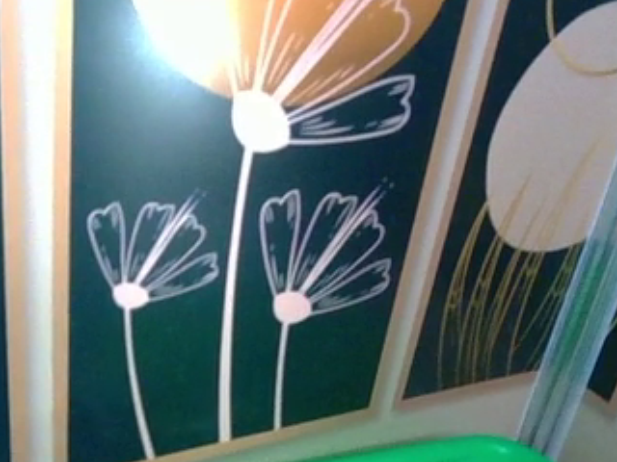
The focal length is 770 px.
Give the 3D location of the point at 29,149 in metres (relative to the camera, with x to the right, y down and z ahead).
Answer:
(-0.176, -0.051, 0.490)

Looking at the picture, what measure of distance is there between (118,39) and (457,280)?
41.2 cm

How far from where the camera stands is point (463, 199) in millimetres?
714

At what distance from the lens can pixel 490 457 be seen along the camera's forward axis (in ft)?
2.511

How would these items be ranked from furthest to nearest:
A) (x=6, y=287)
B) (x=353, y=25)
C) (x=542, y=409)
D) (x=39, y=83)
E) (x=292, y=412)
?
(x=542, y=409) → (x=292, y=412) → (x=353, y=25) → (x=6, y=287) → (x=39, y=83)

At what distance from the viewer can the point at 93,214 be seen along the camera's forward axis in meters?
0.529

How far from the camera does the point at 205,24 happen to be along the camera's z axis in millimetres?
519

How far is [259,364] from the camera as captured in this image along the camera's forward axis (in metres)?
0.666

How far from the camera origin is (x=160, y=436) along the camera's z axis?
64.0 cm

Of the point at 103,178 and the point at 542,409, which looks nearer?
the point at 103,178

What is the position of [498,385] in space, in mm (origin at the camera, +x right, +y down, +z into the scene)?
(222, 181, 873)

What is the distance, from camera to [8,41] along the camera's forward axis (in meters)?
0.460

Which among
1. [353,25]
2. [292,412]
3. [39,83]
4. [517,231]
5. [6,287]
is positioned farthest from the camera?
[517,231]

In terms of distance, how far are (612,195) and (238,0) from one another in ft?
1.602

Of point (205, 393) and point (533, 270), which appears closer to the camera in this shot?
point (205, 393)

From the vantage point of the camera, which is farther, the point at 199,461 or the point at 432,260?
the point at 432,260

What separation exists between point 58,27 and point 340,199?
0.260 meters

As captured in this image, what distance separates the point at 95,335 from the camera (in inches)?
22.38

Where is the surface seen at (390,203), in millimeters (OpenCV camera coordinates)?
(71, -23, 667)

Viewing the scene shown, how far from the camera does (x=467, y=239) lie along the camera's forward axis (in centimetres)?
74.0

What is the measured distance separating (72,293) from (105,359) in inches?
2.58

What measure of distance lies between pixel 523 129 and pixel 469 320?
0.204m

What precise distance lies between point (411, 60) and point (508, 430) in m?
0.516
